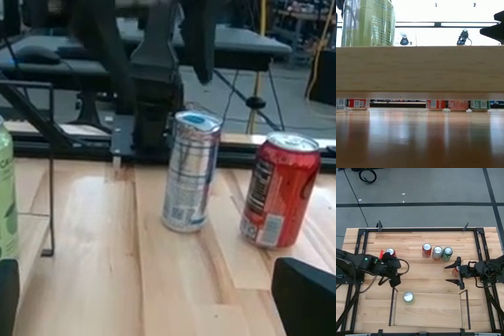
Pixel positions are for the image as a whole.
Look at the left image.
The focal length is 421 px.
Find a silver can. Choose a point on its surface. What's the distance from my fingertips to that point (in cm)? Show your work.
Where the fingertips would meet: at (152, 273), depth ≈ 10.9 cm
Silver can: at (191, 171), depth ≈ 46.7 cm
Ahead = object depth − fingertip depth = 46.7 − 10.9 = 35.8 cm
Right of the fingertips ≈ 7.9 cm
Down from the fingertips ≈ -5.2 cm
Total distance = √(ahead² + right² + down²) = √(35.8² + 7.9² + (-5.2)²) = 37.0 cm
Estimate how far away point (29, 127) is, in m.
0.755
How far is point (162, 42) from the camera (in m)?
0.601
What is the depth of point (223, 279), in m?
0.426
